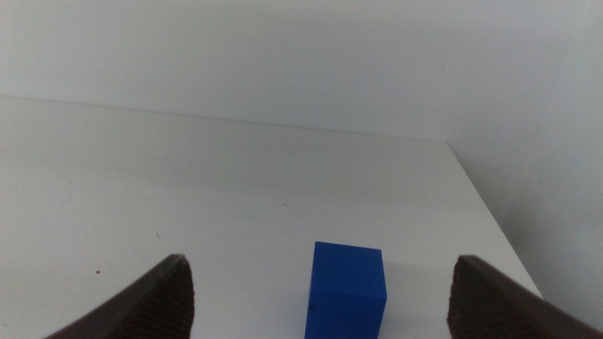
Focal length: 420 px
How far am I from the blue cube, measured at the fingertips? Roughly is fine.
153 mm

